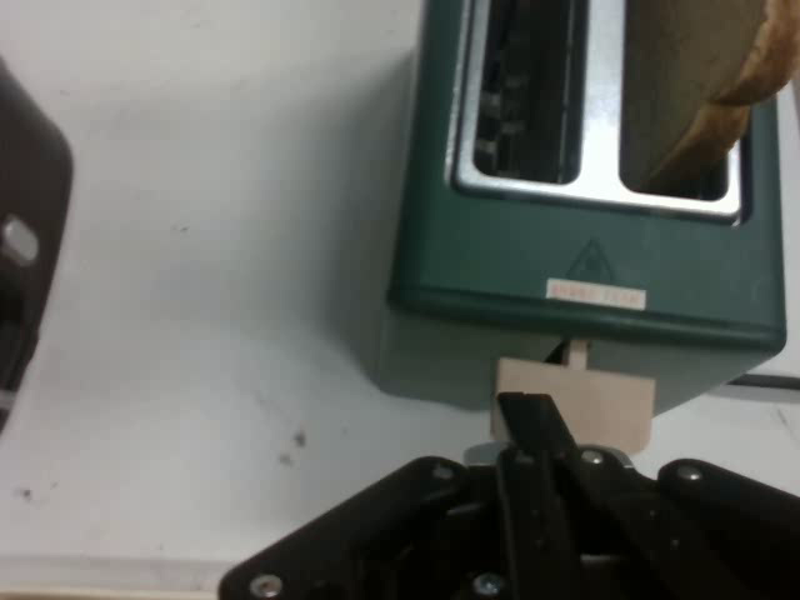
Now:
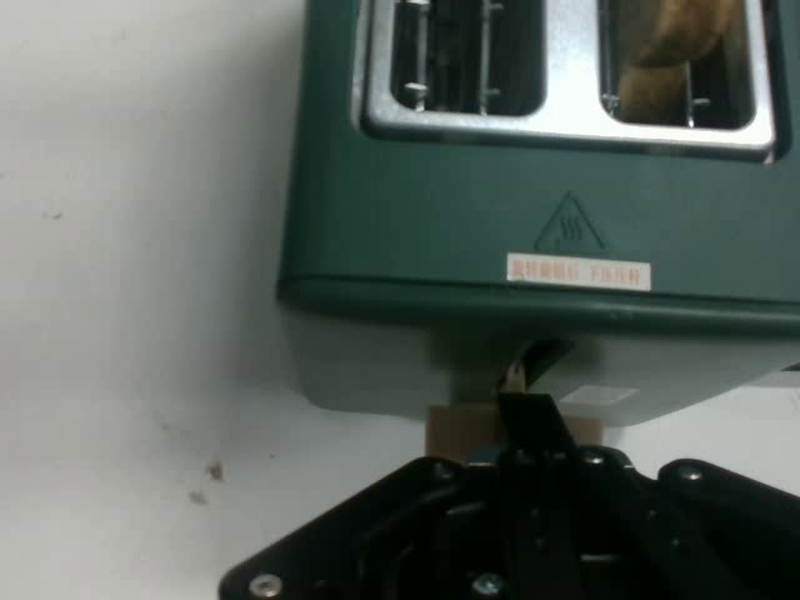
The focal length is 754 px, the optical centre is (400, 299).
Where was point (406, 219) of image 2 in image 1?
[479, 251]
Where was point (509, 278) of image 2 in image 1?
[547, 295]
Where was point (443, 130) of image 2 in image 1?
[508, 191]
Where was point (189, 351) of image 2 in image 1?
[283, 343]
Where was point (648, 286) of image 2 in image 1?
[643, 307]
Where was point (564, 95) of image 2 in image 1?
[593, 170]
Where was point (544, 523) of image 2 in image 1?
on the gripper
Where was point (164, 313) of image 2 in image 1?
[264, 311]
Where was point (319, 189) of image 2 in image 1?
[420, 227]
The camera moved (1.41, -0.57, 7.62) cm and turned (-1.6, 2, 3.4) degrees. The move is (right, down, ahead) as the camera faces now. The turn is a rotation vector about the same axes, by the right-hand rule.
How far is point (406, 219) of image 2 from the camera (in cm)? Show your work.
Same point in image 1: (479, 251)
Lens distortion: small
Corrected for the turn = (479, 251) rotated by (1.6, -2, -3.4) degrees = (449, 226)
Parallax in x = 449 − 406 = 43 px
Pixels from centre = 449 − 400 = 49 px
Depth = (focal length × move right − pixels from centre × move ahead) / parallax = (754 × 1.41 − 49 × 7.62) / 43 = (1063.14 − 373.38) / 43 = 689.76 / 43 = 16.0 cm
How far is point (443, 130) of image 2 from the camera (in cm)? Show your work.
Same point in image 1: (508, 191)
Lens distortion: small
Corrected for the turn = (508, 191) rotated by (1.6, -2, -3.4) degrees = (474, 164)
Parallax in y = 164 − 130 = 34 px
Pixels from centre = 164 − 299 = -135 px
Depth = (focal length × move down − pixels from centre × move ahead) / parallax = (754 × (-0.57) − (-135) × 7.62) / 34 = (-429.78 − (-1028.7)) / 34 = 598.92 / 34 = 17.6 cm
